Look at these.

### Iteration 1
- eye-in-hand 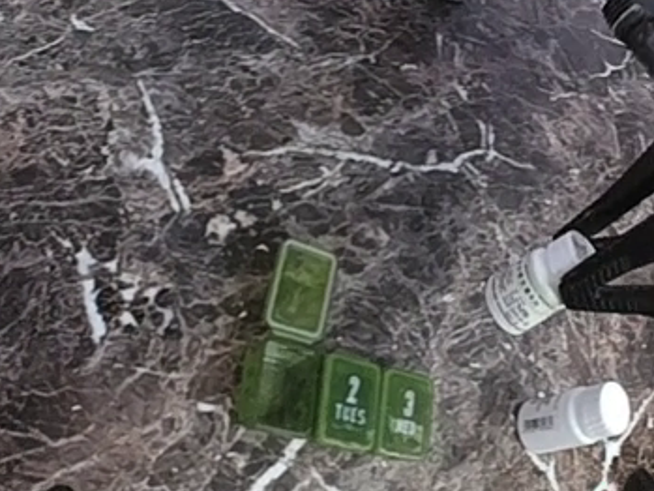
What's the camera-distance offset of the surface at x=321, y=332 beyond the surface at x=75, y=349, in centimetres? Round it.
My estimate is 4 cm.

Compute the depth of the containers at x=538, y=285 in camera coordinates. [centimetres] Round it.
Around 27 cm.

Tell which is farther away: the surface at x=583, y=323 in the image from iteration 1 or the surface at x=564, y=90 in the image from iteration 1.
I'd go with the surface at x=564, y=90 in the image from iteration 1.


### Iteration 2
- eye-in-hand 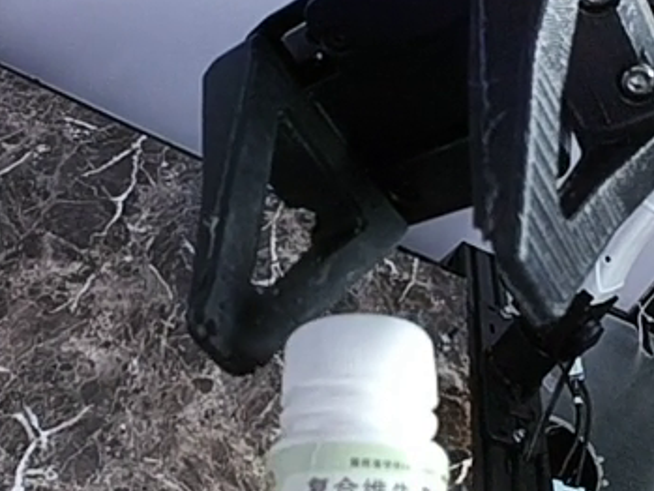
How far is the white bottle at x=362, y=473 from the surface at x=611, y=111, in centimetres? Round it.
Straight line: 8 cm.

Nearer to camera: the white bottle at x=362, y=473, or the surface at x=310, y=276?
That's the white bottle at x=362, y=473.

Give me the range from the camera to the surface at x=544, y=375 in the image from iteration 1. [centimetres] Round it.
I'd estimate 37 cm.

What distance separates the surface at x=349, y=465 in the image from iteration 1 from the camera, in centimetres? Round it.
Looks like 28 cm.

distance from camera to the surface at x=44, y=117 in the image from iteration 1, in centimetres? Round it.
Estimated at 26 cm.

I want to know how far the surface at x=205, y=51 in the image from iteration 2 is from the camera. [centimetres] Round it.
The depth is 72 cm.

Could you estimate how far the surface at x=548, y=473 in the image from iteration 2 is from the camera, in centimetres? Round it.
About 55 cm.

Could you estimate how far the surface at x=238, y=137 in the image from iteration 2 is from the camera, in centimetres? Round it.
It's about 14 cm away.

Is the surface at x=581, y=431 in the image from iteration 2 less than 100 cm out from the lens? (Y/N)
Y

